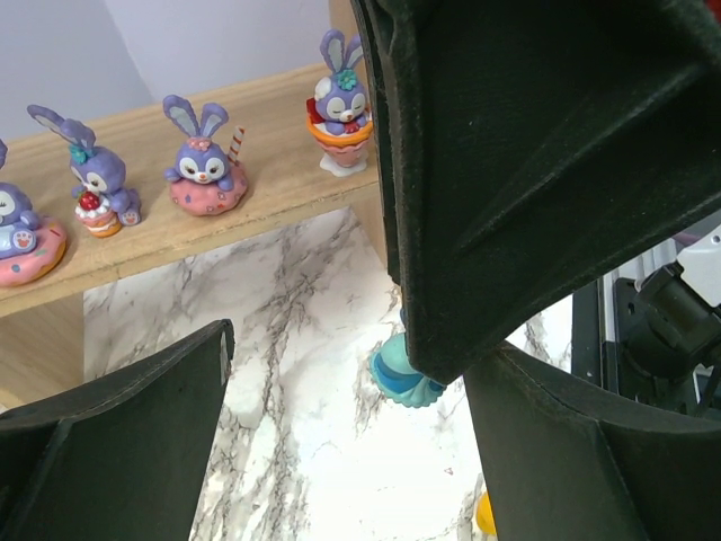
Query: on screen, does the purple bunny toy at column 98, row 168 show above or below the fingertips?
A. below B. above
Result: B. above
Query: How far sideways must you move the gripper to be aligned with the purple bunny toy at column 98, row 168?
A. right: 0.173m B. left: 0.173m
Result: B. left: 0.173m
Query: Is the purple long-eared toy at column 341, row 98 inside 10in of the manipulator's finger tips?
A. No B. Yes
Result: B. Yes
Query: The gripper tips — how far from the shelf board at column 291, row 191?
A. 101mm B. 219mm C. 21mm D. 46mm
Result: B. 219mm
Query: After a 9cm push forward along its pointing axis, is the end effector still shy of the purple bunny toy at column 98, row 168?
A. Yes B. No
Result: A. Yes
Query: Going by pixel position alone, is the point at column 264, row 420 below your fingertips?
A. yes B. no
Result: A. yes
